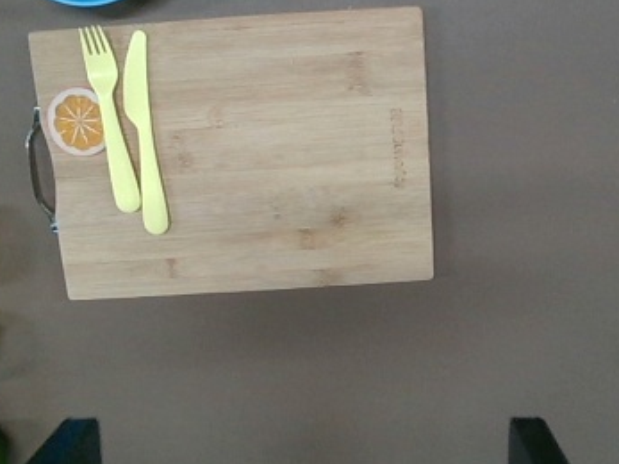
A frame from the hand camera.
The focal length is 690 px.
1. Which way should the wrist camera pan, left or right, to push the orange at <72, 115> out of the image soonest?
right
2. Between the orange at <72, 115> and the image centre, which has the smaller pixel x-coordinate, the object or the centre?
the object
